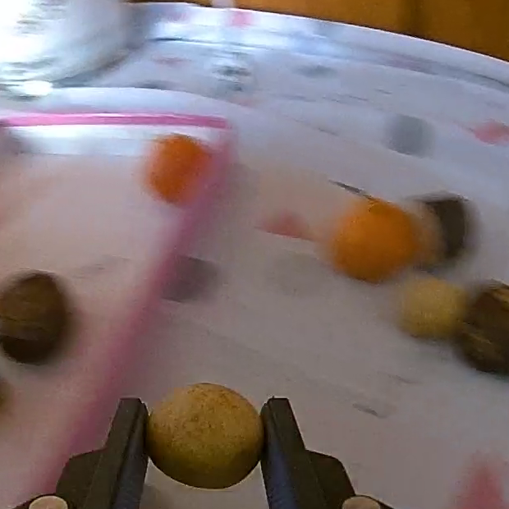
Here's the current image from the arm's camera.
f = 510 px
need width of the small tan round fruit located at 206,436
Answer in centimetres. Answer in a sentence.

The real width of the small tan round fruit located at 206,436 is roughly 2.6 cm.

how far is it the small tan round fruit located at 206,436 to the white teapot located at 51,17
Answer in centimetres. Answer in a sentence.

distance from the small tan round fruit located at 206,436 to the white teapot located at 51,17 is roughly 42.6 cm

Which one is deeper in the image, the small tan round fruit located at 206,436 or the dark brown fruit located at 502,332? Answer in a sentence.

Between the dark brown fruit located at 502,332 and the small tan round fruit located at 206,436, the greater distance from the camera belongs to the dark brown fruit.

Please report the distance between the lens and the white teapot located at 51,17. Answer in centimetres. Answer in a sentence.

Looking through the camera, the white teapot located at 51,17 is about 40.4 cm away.

